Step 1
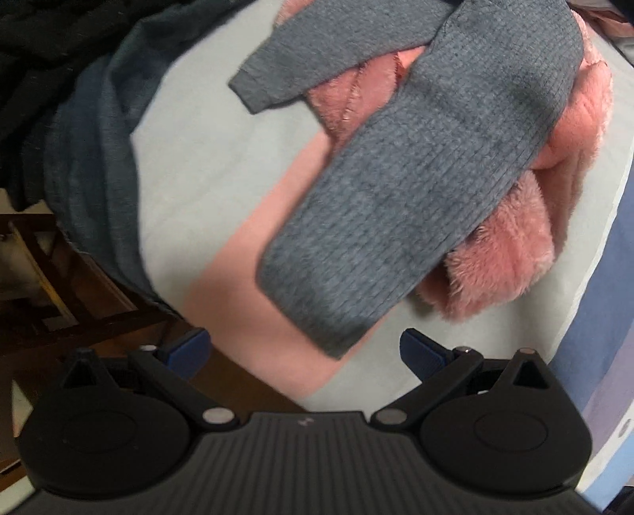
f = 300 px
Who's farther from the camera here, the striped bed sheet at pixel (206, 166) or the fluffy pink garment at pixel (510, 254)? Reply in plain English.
Looks like the striped bed sheet.
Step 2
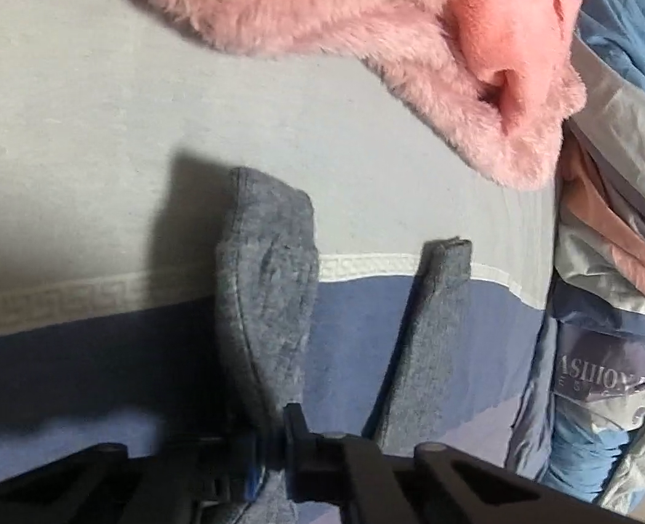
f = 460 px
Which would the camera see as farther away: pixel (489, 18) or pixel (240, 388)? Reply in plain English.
Pixel (489, 18) is further away.
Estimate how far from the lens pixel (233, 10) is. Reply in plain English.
Somewhere near 104 mm.
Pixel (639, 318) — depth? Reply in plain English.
About 627 mm from the camera.
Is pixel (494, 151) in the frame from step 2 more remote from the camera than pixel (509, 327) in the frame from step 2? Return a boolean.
false
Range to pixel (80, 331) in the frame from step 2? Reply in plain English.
I'd estimate 109 mm.
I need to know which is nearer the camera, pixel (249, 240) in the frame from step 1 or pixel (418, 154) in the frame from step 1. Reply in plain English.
Pixel (418, 154) in the frame from step 1 is the nearer one.
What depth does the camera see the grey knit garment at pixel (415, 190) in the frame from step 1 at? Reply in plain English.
188 mm from the camera.
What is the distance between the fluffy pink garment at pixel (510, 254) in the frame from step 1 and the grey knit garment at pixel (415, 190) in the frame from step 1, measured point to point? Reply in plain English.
About 84 mm apart.
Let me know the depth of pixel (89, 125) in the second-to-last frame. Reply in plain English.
Roughly 227 mm from the viewpoint.
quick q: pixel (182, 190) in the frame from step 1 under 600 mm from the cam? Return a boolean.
true
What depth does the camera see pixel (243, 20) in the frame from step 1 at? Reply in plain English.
About 245 mm.
